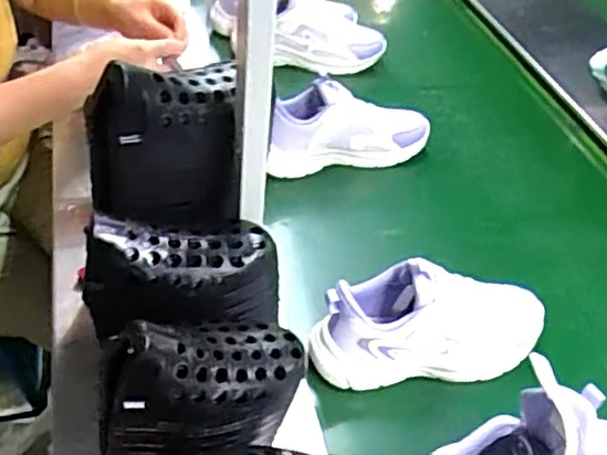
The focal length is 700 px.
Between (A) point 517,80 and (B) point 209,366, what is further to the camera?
(A) point 517,80

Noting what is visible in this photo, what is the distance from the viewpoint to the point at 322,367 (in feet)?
2.33

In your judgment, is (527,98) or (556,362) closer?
(556,362)

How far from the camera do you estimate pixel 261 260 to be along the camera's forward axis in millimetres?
548

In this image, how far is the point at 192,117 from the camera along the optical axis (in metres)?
0.56

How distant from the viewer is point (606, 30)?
1.37 meters

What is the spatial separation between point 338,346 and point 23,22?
4.284 ft

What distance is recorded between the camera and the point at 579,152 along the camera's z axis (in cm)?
106.7

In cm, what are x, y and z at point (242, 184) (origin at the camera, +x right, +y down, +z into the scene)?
(-4.8, -3.4, 56.0)

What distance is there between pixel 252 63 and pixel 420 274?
0.28 meters

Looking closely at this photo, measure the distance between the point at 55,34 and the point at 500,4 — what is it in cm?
99.4

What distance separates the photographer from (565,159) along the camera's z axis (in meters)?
1.06

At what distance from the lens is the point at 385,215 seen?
91.4 centimetres

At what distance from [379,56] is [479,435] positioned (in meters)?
0.76

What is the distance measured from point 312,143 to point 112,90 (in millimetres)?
423

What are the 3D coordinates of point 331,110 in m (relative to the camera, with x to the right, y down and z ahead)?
(0.036, -0.153, 0.918)

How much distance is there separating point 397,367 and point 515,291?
0.16m

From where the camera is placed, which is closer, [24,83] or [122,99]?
[122,99]

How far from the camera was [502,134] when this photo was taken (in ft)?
3.57

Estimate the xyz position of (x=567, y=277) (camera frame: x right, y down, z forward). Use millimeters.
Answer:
(328, 62, 865)

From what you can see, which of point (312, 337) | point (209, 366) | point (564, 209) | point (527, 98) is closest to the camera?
point (209, 366)

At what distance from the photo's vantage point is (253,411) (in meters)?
0.49

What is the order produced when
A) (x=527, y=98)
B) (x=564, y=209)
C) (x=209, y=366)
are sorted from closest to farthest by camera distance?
1. (x=209, y=366)
2. (x=564, y=209)
3. (x=527, y=98)
